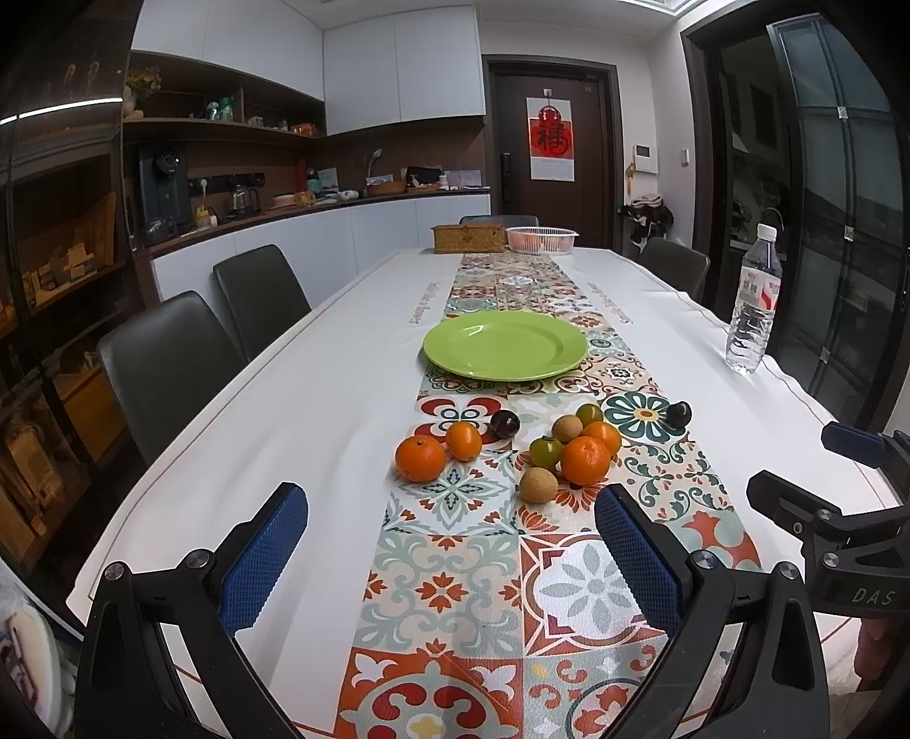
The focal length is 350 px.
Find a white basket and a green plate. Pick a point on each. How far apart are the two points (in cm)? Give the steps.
White basket: pixel (526, 240), depth ≈ 112.0 cm
Green plate: pixel (491, 345), depth ≈ 48.1 cm
Offset in the image plane ≈ 49.5 cm
Depth offset = 112.0 - 48.1 = 63.9 cm
Straight-line distance = √(offset in the image plane² + depth offset²) = √(49.5² + 63.9²) = 80.8 cm
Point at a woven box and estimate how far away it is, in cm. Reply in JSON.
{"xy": [472, 237], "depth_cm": 115.6}
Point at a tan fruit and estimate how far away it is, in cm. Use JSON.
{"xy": [538, 486], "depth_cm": 24.0}
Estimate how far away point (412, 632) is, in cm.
16.9
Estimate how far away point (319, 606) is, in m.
0.182
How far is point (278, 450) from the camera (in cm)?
32.0
